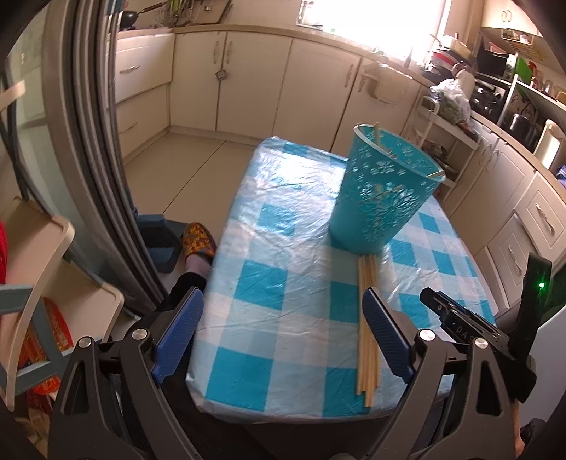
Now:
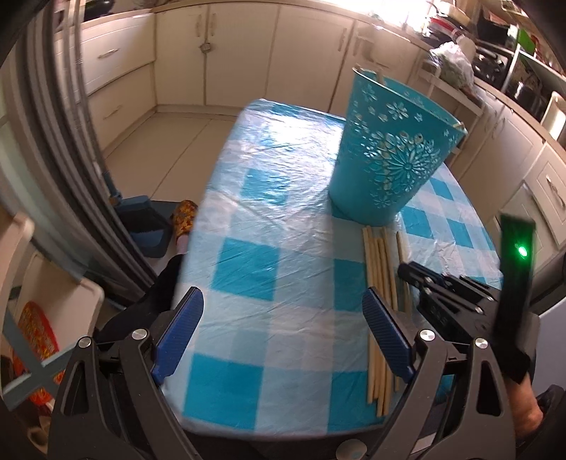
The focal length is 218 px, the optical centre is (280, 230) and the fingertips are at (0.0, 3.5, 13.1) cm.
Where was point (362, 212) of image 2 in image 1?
[356, 244]
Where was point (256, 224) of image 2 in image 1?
[270, 250]
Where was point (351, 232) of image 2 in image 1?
[347, 260]
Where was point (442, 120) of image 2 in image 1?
[418, 174]
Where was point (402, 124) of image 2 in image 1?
[388, 177]
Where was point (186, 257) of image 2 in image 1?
[213, 272]
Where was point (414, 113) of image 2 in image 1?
[397, 169]
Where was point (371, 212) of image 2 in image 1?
[363, 244]
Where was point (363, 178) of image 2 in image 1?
[356, 217]
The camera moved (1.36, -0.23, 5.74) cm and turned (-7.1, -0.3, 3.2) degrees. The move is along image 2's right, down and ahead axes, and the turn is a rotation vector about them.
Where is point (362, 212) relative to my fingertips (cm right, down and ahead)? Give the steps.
In image 1: (356, 244)
Lens distortion: small
With the camera's turn undone = (356, 244) rotated by (7.1, 0.3, -3.2) degrees = (357, 213)
Shift in x = 357 − 362 = -5 px, too small to triangulate
Estimated depth ≈ 24.1 cm
Right of the camera ≈ 9.6 cm
Down from the camera ≈ -2.1 cm
From the fingertips = (right, down, depth) − fingertips = (9.6, -2.1, 24.1) − (0.0, 3.5, 13.1) = (9.6, -5.6, 11.0) cm
Between the fingers? no
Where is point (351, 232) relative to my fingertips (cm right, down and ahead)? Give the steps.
In image 1: (347, 260)
Lens distortion: small
With the camera's turn undone = (347, 260) rotated by (7.1, 0.3, -3.2) degrees = (349, 229)
Shift in y = 229 − 232 = -3 px, too small to triangulate
Estimated depth ≈ 24.5 cm
Right of the camera ≈ 8.3 cm
Down from the camera ≈ 0.3 cm
From the fingertips = (right, down, depth) − fingertips = (8.3, 0.3, 24.5) − (0.0, 3.5, 13.1) = (8.3, -3.2, 11.4) cm
Between the fingers? no
